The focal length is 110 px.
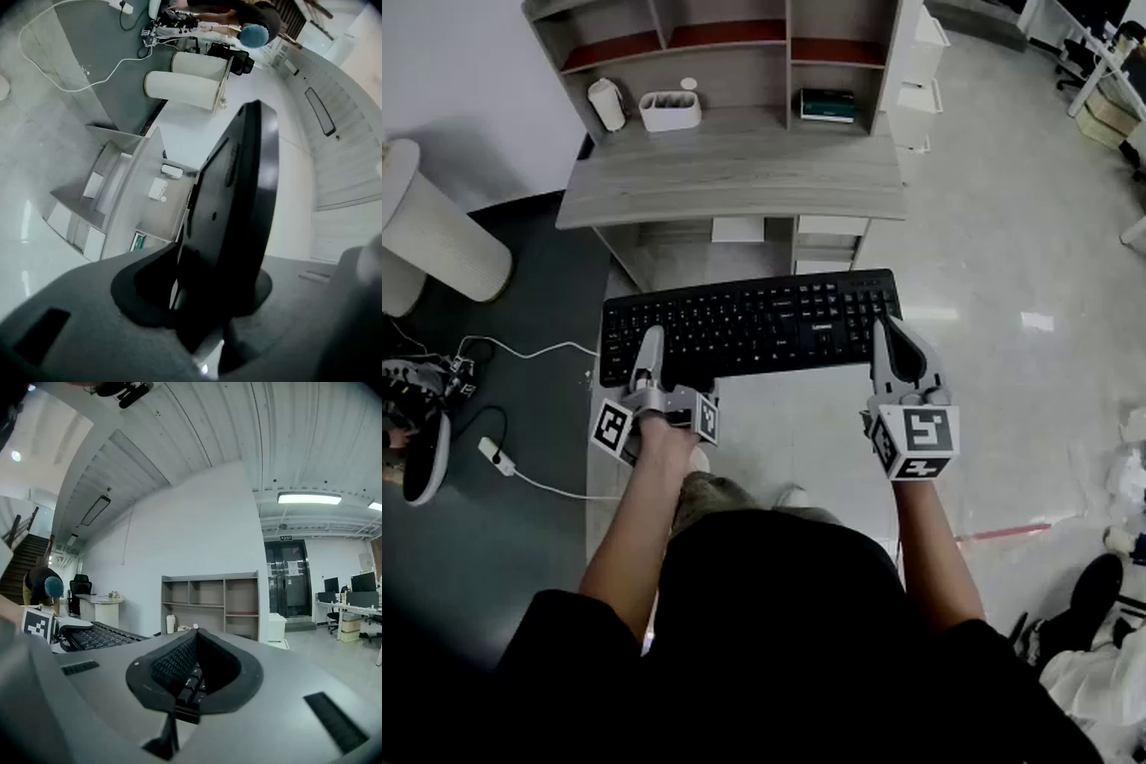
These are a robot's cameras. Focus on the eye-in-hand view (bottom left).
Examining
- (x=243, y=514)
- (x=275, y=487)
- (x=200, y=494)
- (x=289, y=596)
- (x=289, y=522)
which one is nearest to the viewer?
(x=243, y=514)

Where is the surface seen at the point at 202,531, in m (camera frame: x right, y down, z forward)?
(0.118, -0.434, 1.131)

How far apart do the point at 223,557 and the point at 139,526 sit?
1449mm

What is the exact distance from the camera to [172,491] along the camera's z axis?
4.851 ft

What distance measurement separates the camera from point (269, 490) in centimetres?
146.2

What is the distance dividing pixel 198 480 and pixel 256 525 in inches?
42.39

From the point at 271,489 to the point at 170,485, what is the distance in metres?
1.737

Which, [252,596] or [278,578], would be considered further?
[278,578]

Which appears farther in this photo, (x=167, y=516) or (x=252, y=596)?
(x=167, y=516)

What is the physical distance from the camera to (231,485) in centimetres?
105.6

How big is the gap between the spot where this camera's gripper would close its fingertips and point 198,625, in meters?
0.998

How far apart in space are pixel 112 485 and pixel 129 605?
208.8cm

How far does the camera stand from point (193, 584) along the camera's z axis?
3.372 ft

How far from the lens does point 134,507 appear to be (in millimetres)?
1897

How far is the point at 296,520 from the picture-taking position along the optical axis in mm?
1943

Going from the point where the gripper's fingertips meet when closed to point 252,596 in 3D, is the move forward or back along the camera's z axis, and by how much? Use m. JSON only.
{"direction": "forward", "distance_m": 0.725}

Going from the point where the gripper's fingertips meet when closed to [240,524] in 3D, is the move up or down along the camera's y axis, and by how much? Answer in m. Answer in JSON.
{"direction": "up", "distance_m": 0.519}

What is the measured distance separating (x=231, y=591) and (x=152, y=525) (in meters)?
1.401

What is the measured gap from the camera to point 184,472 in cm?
140.4

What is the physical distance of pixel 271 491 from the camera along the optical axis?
1.463 metres

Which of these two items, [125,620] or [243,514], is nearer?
[243,514]

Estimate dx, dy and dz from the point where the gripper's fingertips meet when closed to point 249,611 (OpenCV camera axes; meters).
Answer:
(0.473, 0.261, 0.713)

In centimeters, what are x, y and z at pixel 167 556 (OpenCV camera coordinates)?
(-26.4, -19.4, 128.7)

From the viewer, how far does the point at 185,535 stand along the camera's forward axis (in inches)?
47.93

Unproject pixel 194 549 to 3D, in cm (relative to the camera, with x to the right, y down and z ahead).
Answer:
(4.1, -23.3, 113.7)

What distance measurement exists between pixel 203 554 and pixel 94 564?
2955mm

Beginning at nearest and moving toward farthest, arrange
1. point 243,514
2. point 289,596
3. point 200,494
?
point 243,514, point 200,494, point 289,596
